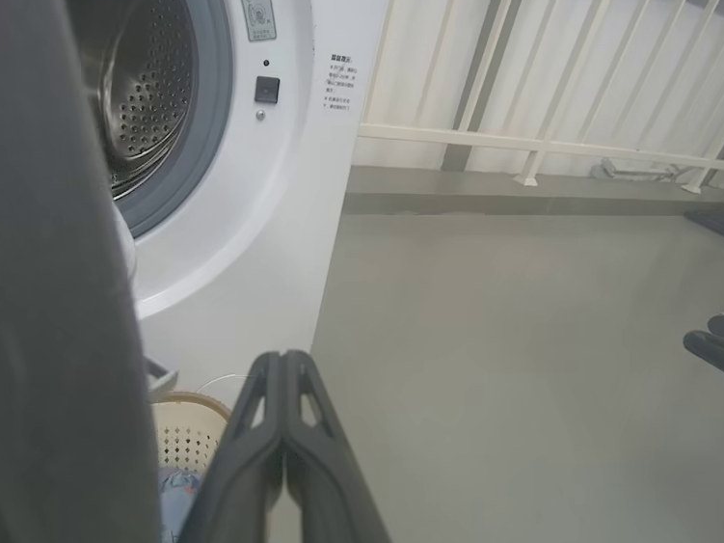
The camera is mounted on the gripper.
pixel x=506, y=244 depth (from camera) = 4.6ft
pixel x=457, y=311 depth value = 3.4ft
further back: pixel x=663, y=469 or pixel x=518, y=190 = pixel x=518, y=190
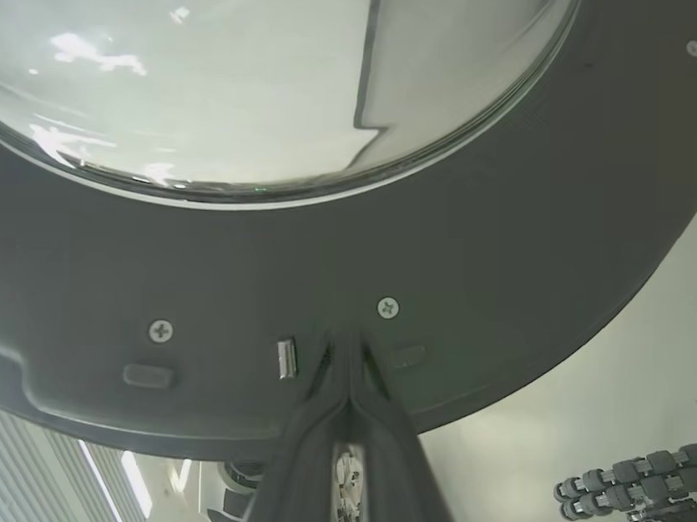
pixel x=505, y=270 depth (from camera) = 0.5ft
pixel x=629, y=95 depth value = 0.5ft
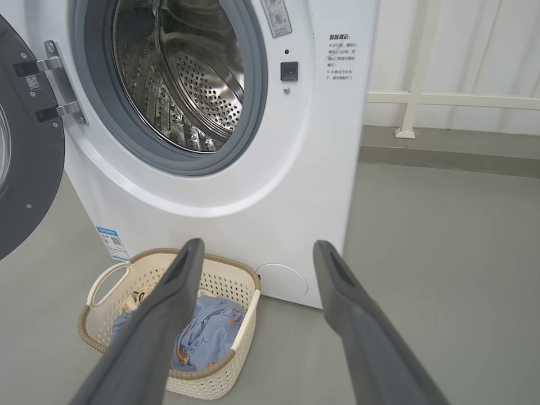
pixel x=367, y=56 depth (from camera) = 1.0ft
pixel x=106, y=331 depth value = 1.6ft
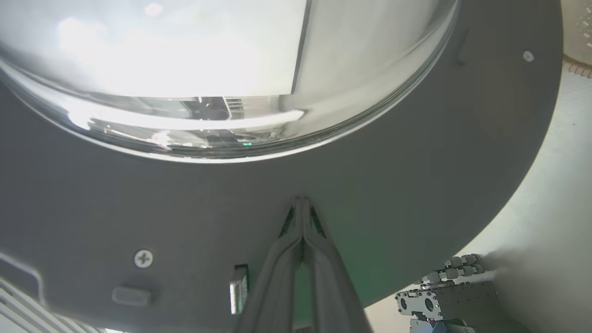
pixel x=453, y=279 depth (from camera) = 1.3ft
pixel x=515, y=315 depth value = 1.2ft
